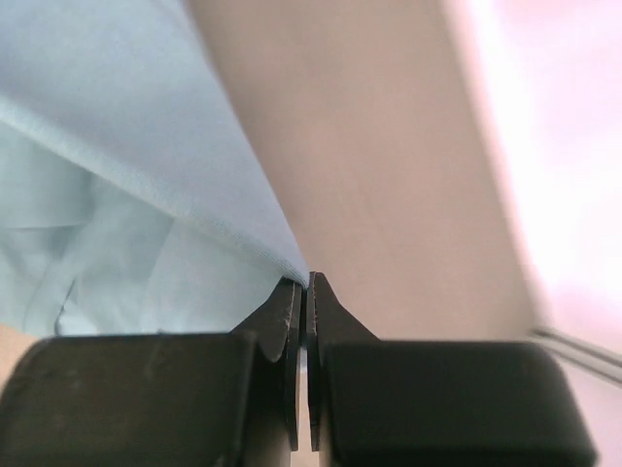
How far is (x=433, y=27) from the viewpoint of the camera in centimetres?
38.6

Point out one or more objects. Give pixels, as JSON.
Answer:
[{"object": "cloth", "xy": [108, 186]}]

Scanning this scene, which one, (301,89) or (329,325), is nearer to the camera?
(329,325)

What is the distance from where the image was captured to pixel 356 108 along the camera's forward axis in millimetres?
361

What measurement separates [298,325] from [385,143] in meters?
0.319

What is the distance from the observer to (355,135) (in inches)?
14.35

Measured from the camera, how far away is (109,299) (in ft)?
0.584

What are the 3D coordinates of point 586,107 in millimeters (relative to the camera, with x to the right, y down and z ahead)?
(259, -119, 356)

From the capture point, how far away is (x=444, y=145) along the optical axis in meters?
0.417

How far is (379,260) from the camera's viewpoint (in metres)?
0.401

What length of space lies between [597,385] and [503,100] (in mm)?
384

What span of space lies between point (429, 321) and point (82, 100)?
0.406 metres

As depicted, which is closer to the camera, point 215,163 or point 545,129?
point 215,163

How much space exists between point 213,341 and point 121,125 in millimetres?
153

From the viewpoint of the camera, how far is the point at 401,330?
43.1cm

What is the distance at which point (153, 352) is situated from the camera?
0.034 metres

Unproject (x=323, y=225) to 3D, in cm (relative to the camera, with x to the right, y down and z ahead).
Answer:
(1.0, -0.8, 36.5)

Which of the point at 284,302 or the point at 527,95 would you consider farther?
the point at 527,95
